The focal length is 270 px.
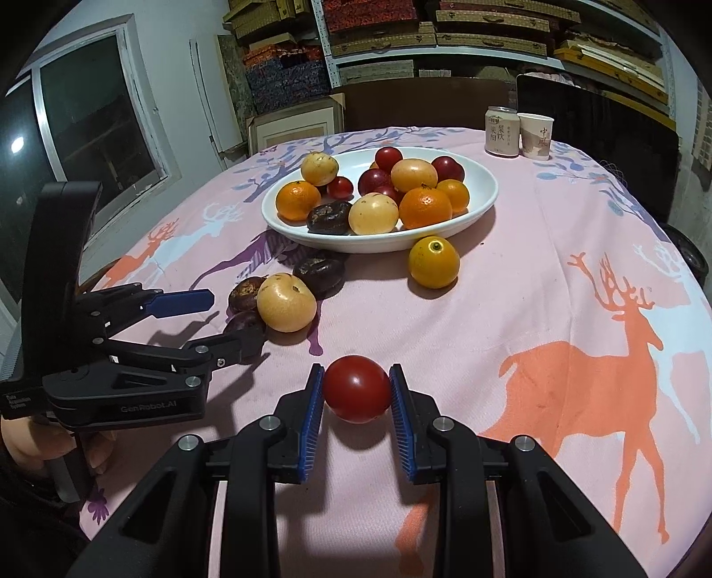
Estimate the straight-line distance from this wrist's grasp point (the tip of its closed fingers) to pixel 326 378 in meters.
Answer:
0.023

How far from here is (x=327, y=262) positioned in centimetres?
20.3

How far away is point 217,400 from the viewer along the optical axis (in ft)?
0.510

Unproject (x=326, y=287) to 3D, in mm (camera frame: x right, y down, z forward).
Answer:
(-22, -11, 199)

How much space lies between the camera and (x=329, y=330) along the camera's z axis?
18.4cm

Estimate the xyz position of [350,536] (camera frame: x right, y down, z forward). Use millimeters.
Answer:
(-3, 105, 89)

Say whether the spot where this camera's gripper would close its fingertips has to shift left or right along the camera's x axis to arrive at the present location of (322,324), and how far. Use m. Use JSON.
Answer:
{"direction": "left", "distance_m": 0.026}

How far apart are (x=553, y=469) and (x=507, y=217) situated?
258mm

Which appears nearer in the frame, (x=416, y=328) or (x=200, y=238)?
(x=416, y=328)

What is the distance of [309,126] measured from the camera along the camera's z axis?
1.246 metres

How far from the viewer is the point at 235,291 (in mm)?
201

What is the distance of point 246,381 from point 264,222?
22.3 centimetres

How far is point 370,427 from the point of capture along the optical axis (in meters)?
0.131

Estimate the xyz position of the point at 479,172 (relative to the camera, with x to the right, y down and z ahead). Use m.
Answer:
(0.141, -0.150, 0.268)

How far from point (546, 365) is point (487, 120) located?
44.7 cm

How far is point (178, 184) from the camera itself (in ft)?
3.756

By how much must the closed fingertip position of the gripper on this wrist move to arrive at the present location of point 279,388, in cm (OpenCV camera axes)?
(-4.9, 1.6, 2.8)

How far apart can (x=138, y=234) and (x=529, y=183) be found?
4.981ft

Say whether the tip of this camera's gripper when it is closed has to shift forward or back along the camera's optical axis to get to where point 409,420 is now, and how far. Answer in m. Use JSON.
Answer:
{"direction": "back", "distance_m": 0.049}

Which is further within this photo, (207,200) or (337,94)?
(337,94)

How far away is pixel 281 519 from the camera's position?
9.9 cm

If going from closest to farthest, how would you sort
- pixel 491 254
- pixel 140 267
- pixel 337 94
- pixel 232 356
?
pixel 232 356, pixel 491 254, pixel 140 267, pixel 337 94

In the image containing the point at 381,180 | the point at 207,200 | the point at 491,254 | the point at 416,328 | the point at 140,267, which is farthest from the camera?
the point at 207,200

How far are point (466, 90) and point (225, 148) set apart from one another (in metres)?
1.375

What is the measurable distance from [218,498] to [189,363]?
0.072 m

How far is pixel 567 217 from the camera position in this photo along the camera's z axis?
0.748ft

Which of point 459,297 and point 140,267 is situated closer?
point 459,297
